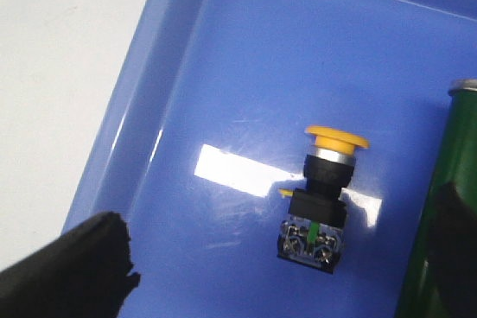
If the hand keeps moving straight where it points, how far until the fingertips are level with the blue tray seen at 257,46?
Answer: Around 0.188m
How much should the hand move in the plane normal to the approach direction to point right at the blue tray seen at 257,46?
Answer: Left: 0.010m / up: 0.032m
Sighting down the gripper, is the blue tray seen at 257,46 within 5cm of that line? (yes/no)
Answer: Yes
